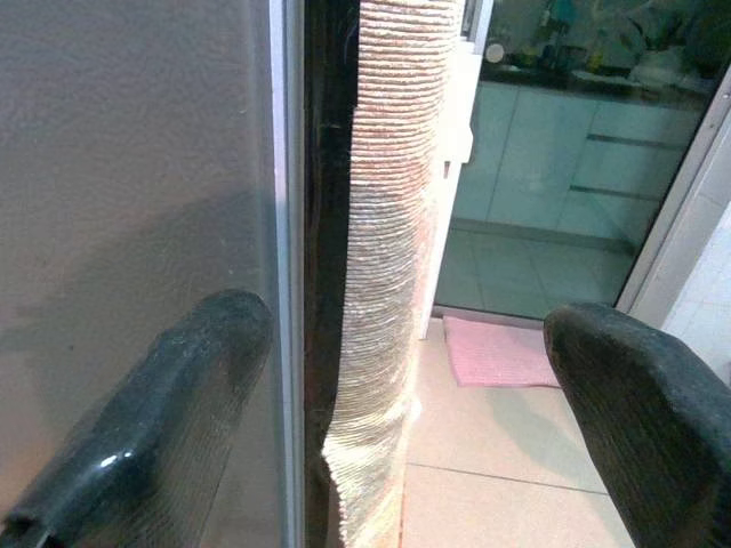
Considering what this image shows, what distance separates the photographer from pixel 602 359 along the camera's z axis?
0.262 ft

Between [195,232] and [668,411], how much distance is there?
111mm

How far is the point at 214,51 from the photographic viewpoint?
10.2 centimetres

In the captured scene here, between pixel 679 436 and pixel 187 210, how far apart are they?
0.371 feet

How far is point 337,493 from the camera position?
0.560ft

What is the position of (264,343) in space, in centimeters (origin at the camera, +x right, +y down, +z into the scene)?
(-2.3, 1.4, 10.1)

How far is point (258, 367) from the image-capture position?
0.098 m

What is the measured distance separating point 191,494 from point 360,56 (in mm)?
88

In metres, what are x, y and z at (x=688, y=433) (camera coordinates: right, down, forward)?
(0.041, 0.020, 0.060)

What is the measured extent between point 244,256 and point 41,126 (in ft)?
0.187

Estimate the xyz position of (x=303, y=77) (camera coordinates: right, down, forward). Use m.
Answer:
(-0.014, -0.044, 0.100)

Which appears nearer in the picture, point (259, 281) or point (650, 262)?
point (259, 281)

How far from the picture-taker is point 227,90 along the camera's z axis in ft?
0.346

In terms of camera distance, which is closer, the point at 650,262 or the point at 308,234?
the point at 308,234

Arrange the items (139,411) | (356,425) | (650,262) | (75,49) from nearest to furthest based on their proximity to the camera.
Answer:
(139,411)
(75,49)
(356,425)
(650,262)

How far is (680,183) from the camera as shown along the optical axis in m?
1.159

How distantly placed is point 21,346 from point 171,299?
0.062m

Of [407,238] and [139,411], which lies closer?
[139,411]

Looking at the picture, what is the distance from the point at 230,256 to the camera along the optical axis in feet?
0.409

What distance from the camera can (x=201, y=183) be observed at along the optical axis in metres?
0.115

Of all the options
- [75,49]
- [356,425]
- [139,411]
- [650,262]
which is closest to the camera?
[139,411]

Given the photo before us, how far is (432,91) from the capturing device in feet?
0.363
